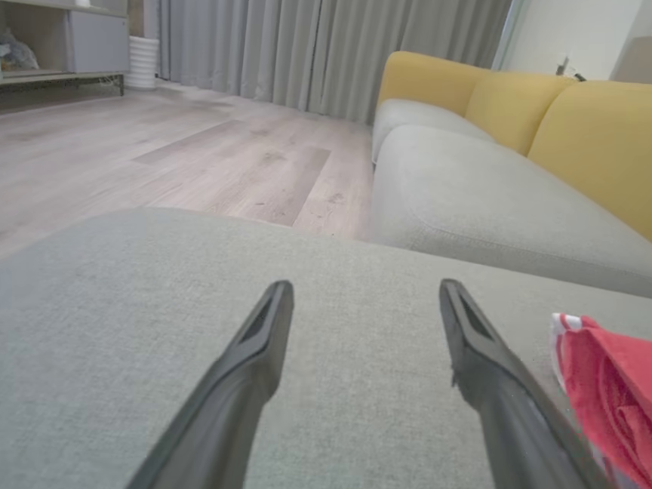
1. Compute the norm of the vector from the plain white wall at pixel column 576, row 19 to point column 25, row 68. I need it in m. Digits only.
2.96
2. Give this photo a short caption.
Gripper over a grey sofa seat
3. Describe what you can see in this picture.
Two dark gripper fingers reach over a grey upholstered seat with a red cloth at the right, and behind it are a sofa with yellow back cushions, a pale wood floor, grey curtains and a low cabinet.
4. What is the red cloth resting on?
The grey upholstered surface
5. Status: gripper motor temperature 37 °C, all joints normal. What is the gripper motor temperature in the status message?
37 °C
